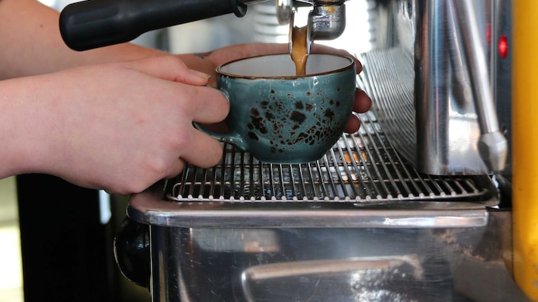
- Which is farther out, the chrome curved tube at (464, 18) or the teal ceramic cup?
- The teal ceramic cup.
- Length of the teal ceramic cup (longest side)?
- 11.3cm.
